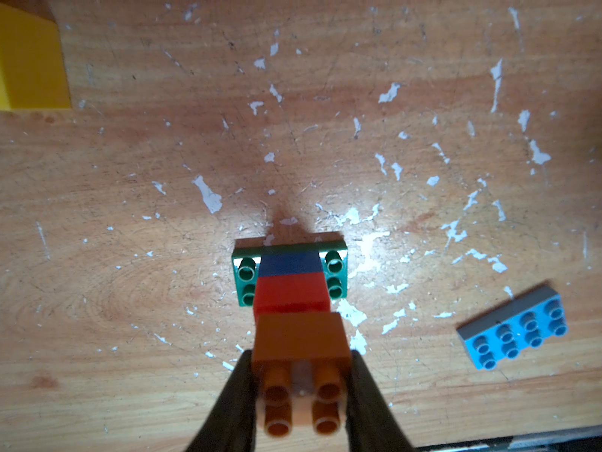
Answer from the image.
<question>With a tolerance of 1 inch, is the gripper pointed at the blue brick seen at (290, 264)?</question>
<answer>Yes</answer>
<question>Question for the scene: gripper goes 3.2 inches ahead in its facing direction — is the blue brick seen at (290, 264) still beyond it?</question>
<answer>No</answer>
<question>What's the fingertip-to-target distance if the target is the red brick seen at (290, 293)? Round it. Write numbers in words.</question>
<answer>One inch</answer>
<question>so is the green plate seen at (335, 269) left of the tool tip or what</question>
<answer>No</answer>
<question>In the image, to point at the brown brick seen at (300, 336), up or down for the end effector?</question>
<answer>Up</answer>
